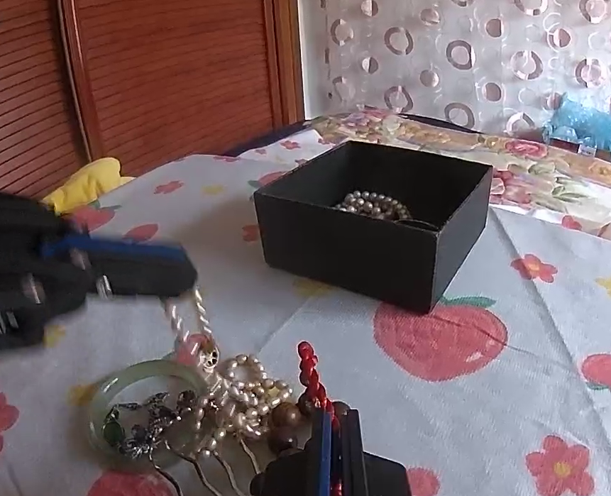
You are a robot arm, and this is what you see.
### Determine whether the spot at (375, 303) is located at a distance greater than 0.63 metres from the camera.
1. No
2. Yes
1

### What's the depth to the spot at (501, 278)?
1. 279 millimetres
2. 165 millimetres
1

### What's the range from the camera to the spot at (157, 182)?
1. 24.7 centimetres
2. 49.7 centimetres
2

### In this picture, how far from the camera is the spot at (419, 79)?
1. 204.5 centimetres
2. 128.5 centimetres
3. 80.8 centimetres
1

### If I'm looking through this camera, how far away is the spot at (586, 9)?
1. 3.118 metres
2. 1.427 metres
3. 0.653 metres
2

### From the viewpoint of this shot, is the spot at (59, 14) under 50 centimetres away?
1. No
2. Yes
1

